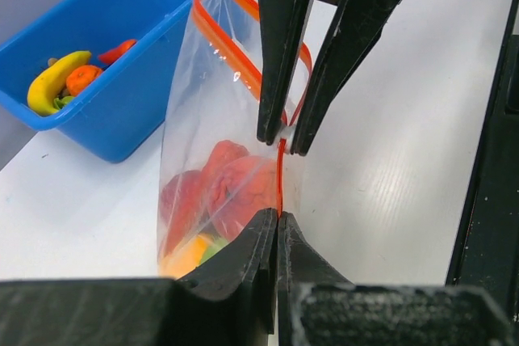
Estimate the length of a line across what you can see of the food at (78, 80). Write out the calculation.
Actual span ~ 6.0 cm
Edges: (68, 90), (94, 65)
Span in the image = sqrt((94 - 68)**2 + (90 - 65)**2) = 36 px
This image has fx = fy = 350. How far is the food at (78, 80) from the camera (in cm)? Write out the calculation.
Distance = focal length * actual span / span in the image = 350 * 6.0 / 36 = 58.3 cm
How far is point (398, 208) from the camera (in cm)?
36.3
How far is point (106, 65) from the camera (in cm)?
66.7
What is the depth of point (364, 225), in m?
0.364
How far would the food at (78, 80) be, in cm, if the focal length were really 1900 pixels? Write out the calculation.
Distance = focal length * actual span / span in the image = 1900 * 6.0 / 36 = 316.7 cm
